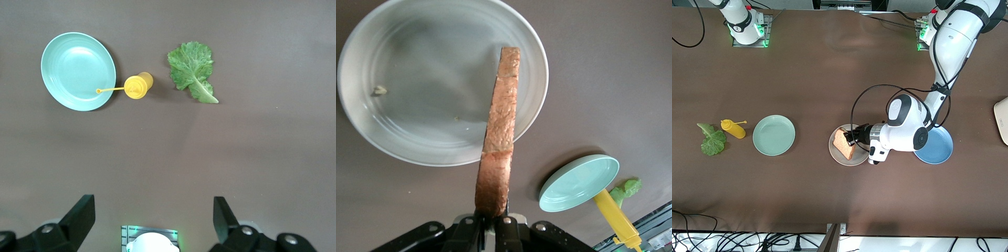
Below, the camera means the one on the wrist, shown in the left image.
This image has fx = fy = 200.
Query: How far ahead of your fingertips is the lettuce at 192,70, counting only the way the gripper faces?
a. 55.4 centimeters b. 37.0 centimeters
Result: b. 37.0 centimeters
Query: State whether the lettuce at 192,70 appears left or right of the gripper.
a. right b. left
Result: a. right
